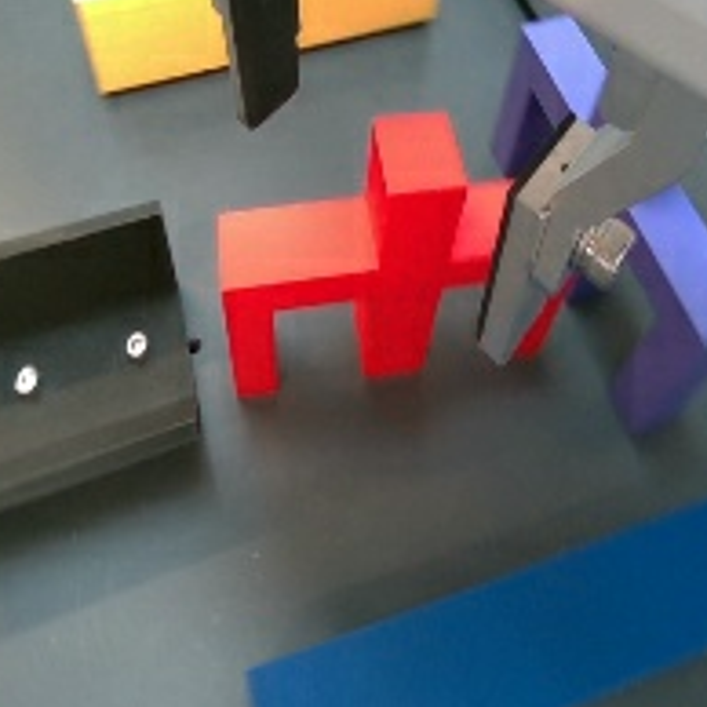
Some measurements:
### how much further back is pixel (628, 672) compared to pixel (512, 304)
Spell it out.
eight centimetres

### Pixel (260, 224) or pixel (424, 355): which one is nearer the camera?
pixel (260, 224)

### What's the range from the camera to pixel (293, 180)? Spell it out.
thirty-three centimetres

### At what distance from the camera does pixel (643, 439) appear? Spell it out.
twenty-eight centimetres

